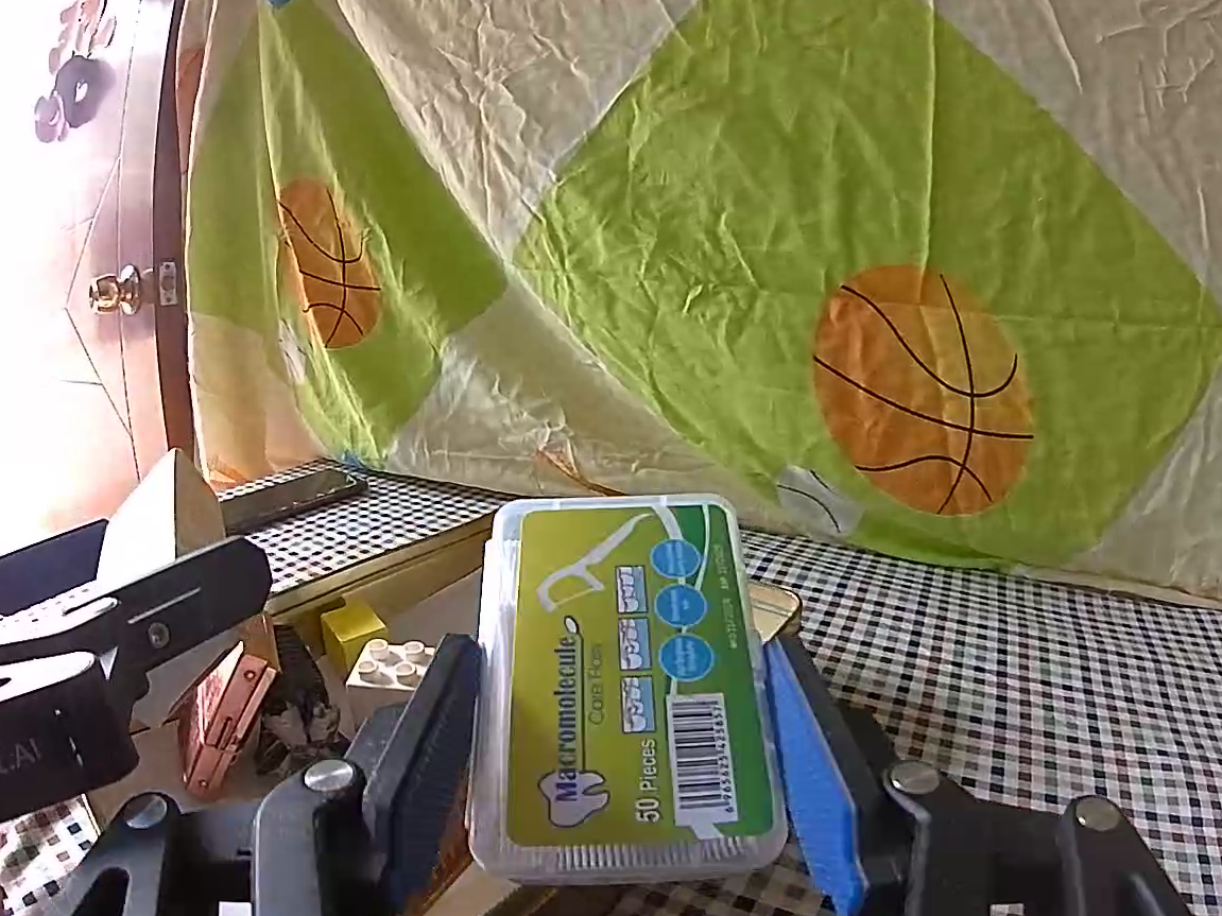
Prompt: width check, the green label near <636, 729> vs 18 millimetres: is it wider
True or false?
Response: True

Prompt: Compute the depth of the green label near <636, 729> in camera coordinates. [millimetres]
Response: 101

